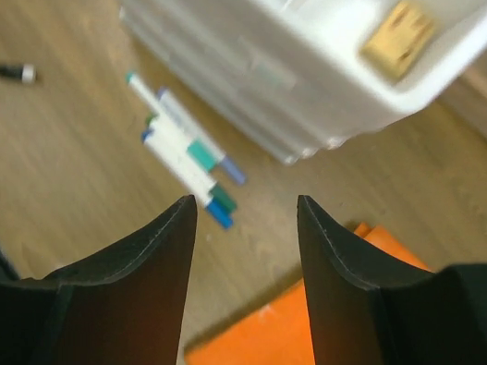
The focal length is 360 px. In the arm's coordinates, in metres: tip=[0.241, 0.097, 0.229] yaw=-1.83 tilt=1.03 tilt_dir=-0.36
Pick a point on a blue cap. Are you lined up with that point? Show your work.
Blue cap: at (215, 210)
Going straight down, the gripper lands at: (219, 208)
Error right in the image ≈ -0.004 m
Error up in the image ≈ -0.002 m
Image right, in the arm's axes = (cos(yaw), sin(yaw)) = (cos(-1.83), sin(-1.83)) = (-0.256, -0.967)
Image up, in the arm's axes = (-sin(yaw), cos(yaw)) = (0.967, -0.256)
Move = error right * image right + error up * image up = -0.004 * (-0.256, -0.967) + (-0.002) * (0.967, -0.256) = (-0.001, 0.004) m
Goal = tip + move = (0.241, 0.097) + (-0.001, 0.004) = (0.240, 0.101) m
Distance to move = sqrt((-0.001)^2 + 0.004^2) = 0.004 m
Lined up (within 0.02 m)? 0.004 < 0.02, so yes
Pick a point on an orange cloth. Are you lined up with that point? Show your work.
Orange cloth: at (269, 343)
Going straight down, the gripper lands at: (219, 208)
Error right in the image ≈ 0.045 m
Error up in the image ≈ -0.125 m
Image right, in the arm's axes = (cos(yaw), sin(yaw)) = (cos(-1.83), sin(-1.83)) = (-0.256, -0.967)
Image up, in the arm's axes = (-sin(yaw), cos(yaw)) = (0.967, -0.256)
Move = error right * image right + error up * image up = 0.045 * (-0.256, -0.967) + (-0.125) * (0.967, -0.256) = (-0.132, -0.012) m
Goal = tip + move = (0.241, 0.097) + (-0.132, -0.012) = (0.109, 0.085) m
Distance to move = sqrt((-0.132)^2 + (-0.012)^2) = 0.133 m
Lined up (within 0.02 m)? 0.133 >= 0.02, so no
